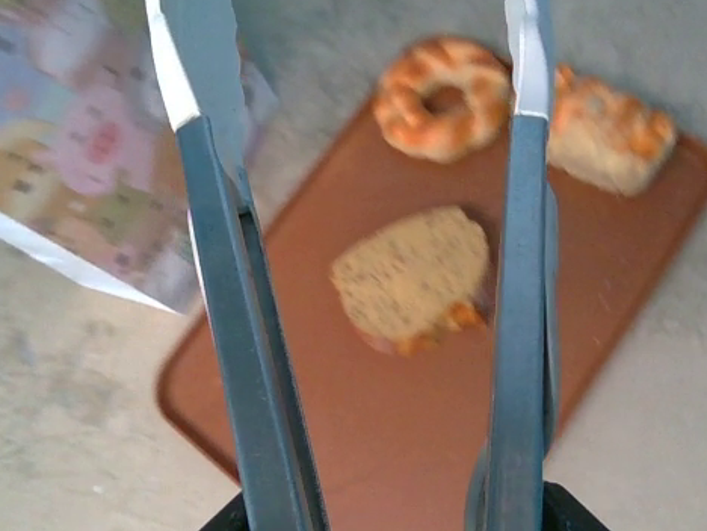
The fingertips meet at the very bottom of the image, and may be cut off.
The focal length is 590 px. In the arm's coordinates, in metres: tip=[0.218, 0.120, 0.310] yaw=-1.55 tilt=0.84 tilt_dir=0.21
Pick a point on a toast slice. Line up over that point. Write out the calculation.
Toast slice: pixel (411, 285)
Going straight down, the gripper lands at: (504, 518)
Offset right in the picture ≈ -0.052 m
Offset up in the picture ≈ 0.152 m
Picture right, in the arm's axes = (cos(yaw), sin(yaw)) = (cos(-1.55), sin(-1.55)) = (0.021, -1.000)
Picture up, in the arm's axes = (-sin(yaw), cos(yaw)) = (1.000, 0.021)
Move = offset right × picture right + offset up × picture up = -0.052 × (0.021, -1.000) + 0.152 × (1.000, 0.021) = (0.151, 0.055) m
New position = tip + move = (0.218, 0.120) + (0.151, 0.055) = (0.369, 0.175) m
Distance to move = √(0.151² + 0.055²) = 0.161 m
Already lined up (within 0.02 m)? 0.161 ≥ 0.02, so no
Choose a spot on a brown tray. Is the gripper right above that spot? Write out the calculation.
Brown tray: pixel (398, 425)
Going straight down, the gripper lands at: (504, 518)
Offset right in the picture ≈ -0.068 m
Offset up in the picture ≈ 0.060 m
Picture right, in the arm's axes = (cos(yaw), sin(yaw)) = (cos(-1.55), sin(-1.55)) = (0.021, -1.000)
Picture up, in the arm's axes = (-sin(yaw), cos(yaw)) = (1.000, 0.021)
Move = offset right × picture right + offset up × picture up = -0.068 × (0.021, -1.000) + 0.060 × (1.000, 0.021) = (0.059, 0.069) m
New position = tip + move = (0.218, 0.120) + (0.059, 0.069) = (0.277, 0.189) m
Distance to move = √(0.059² + 0.069²) = 0.091 m
Lined up (within 0.02 m)? 0.091 ≥ 0.02, so no
